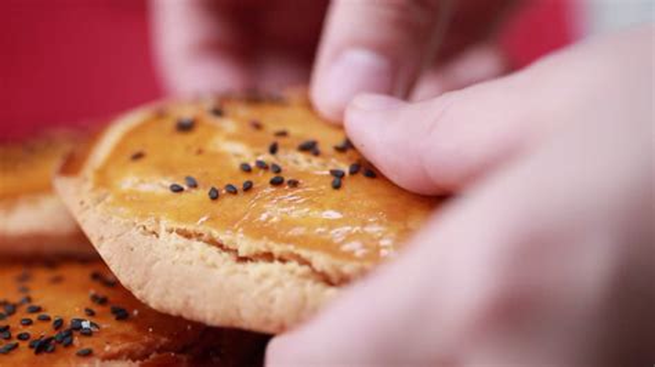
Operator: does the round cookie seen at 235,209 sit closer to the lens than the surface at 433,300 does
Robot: no
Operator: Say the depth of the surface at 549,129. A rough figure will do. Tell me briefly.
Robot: The surface at 549,129 sits about 18cm away.
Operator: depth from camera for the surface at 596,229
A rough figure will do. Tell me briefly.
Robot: That's 17cm.
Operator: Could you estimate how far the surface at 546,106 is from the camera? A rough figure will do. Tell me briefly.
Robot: It's about 18cm away.
